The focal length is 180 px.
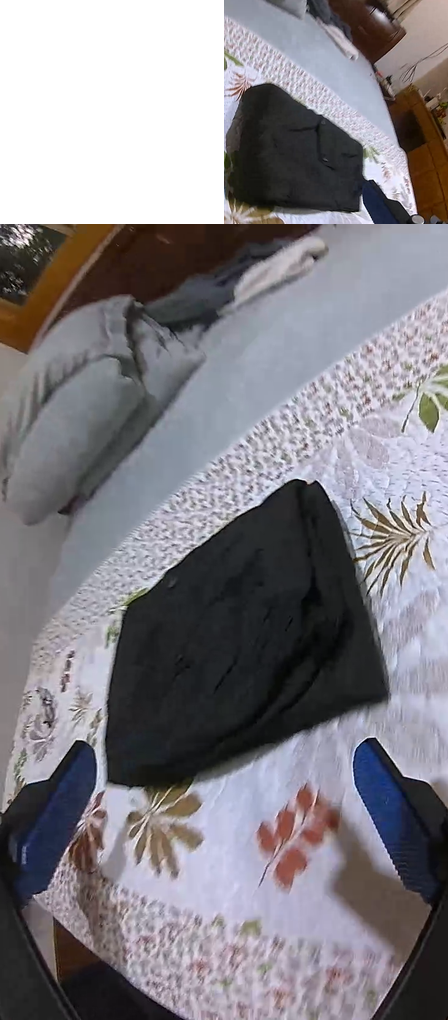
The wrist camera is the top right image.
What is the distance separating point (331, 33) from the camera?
1229 millimetres

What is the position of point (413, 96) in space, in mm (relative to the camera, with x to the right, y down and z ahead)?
(1070, -229, 2316)

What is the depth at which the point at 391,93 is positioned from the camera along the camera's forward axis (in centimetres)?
209.0

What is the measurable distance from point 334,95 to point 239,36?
0.44 meters

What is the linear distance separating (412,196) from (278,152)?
0.93 m

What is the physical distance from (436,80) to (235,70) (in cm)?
263.4

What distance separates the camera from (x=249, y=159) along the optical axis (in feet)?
0.79

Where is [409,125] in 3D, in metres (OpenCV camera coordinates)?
(0.993, 0.143, 2.277)

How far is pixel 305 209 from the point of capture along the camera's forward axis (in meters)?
0.32

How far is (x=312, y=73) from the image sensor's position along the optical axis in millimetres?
712

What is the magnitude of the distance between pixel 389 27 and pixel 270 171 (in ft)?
6.46

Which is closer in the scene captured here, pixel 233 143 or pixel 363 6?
pixel 233 143

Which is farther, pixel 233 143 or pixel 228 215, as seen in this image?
pixel 233 143

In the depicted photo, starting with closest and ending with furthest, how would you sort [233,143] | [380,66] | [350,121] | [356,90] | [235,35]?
[233,143]
[235,35]
[350,121]
[356,90]
[380,66]

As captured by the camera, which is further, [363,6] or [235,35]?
[363,6]

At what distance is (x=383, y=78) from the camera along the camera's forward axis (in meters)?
2.18

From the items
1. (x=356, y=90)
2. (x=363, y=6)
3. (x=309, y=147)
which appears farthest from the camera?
(x=363, y=6)

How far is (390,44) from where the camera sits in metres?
1.89

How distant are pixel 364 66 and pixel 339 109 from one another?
98.3 centimetres

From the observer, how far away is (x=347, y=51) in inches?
49.22

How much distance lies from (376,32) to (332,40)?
0.81 meters

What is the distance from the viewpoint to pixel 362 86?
115.8 cm

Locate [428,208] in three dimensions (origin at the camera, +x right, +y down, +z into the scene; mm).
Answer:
(982, 886, 1441)
